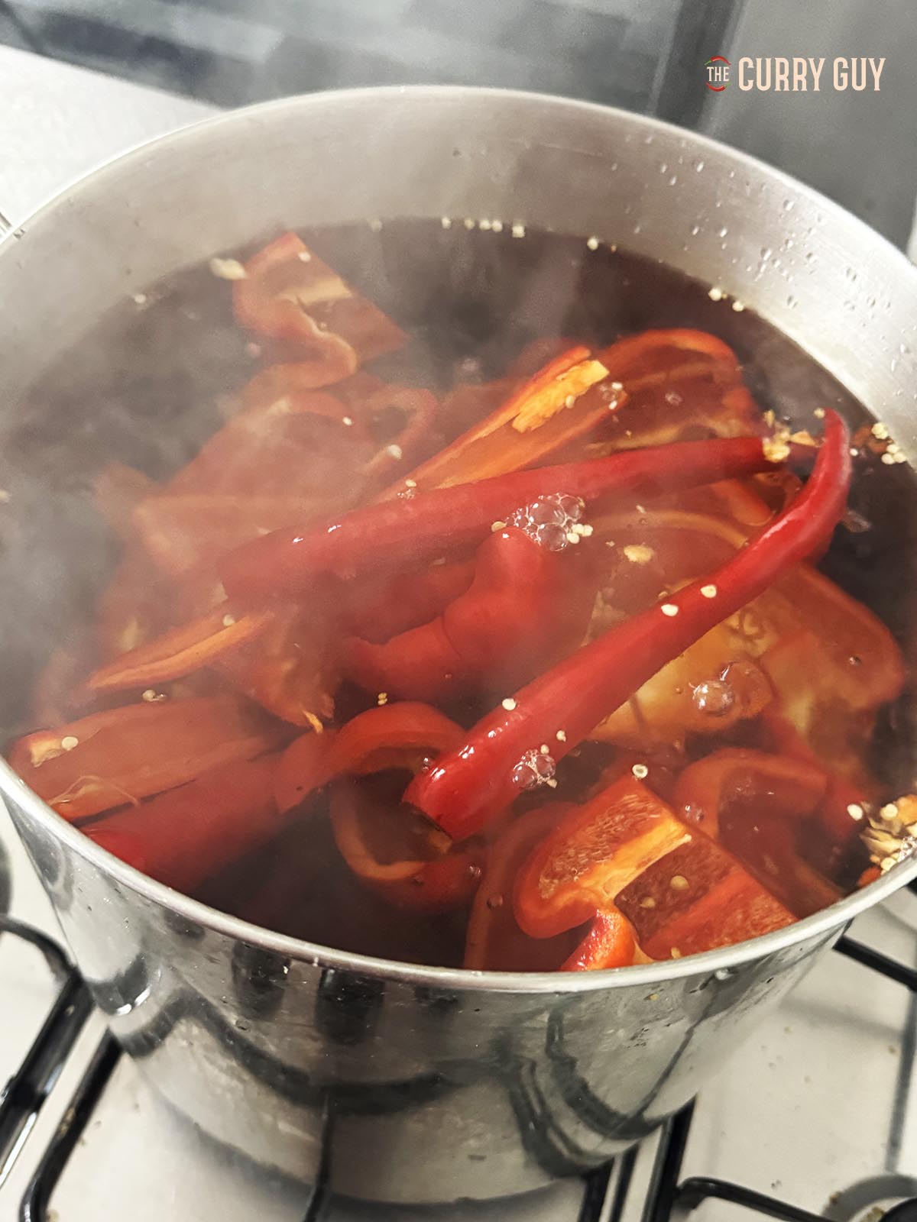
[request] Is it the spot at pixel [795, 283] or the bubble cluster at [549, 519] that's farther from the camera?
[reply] The spot at pixel [795, 283]
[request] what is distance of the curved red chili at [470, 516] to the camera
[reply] 39.6 cm
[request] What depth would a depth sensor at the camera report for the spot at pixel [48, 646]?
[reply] 38.6 cm
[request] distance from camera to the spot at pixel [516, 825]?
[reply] 36.8 cm
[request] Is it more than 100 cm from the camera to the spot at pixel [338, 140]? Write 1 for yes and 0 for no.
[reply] 0
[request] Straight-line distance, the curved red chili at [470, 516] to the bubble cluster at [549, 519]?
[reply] 2.2 cm
